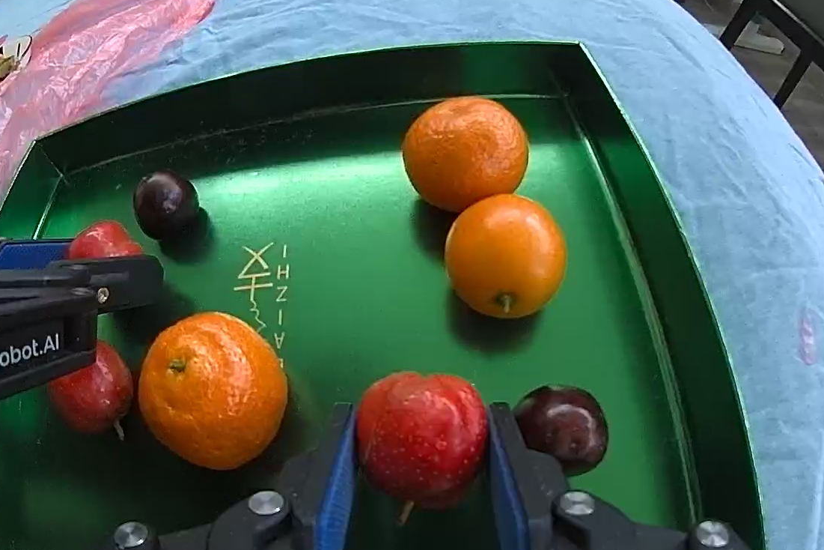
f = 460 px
[request] Along the camera's left-right direction, which way would the orange at x=210, y=380 have to move to get closer to the red apple at x=423, y=427: left or right?
[reply] right
[request] Suppose the image is mirrored so that its top and bottom trade places. Is the orange at x=210, y=380 then on the left or right side?
[reply] left
